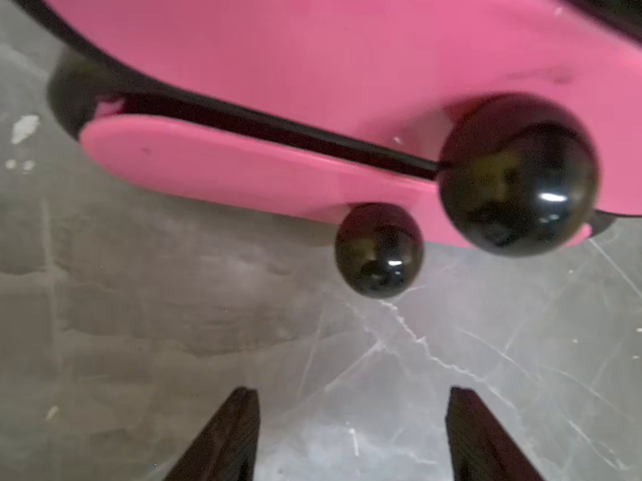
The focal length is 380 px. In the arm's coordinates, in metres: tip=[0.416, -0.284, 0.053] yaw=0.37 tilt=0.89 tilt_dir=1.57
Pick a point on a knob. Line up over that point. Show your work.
Knob: pixel (380, 240)
Spot straight below the gripper: (292, 387)
Error right in the image ≈ 0.012 m
Error up in the image ≈ 0.042 m
Image right, in the arm's axes = (cos(yaw), sin(yaw)) = (cos(0.37), sin(0.37)) = (0.932, 0.362)
Image up, in the arm's axes = (-sin(yaw), cos(yaw)) = (-0.362, 0.932)
Move = error right × image right + error up × image up = 0.012 × (0.932, 0.362) + 0.042 × (-0.362, 0.932) = (-0.004, 0.043) m
Goal = tip + move = (0.416, -0.284) + (-0.004, 0.043) = (0.412, -0.241) m
Length of the move = √((-0.004)² + 0.043²) = 0.043 m
Lined up already (within 0.02 m)? 0.043 ≥ 0.02, so no
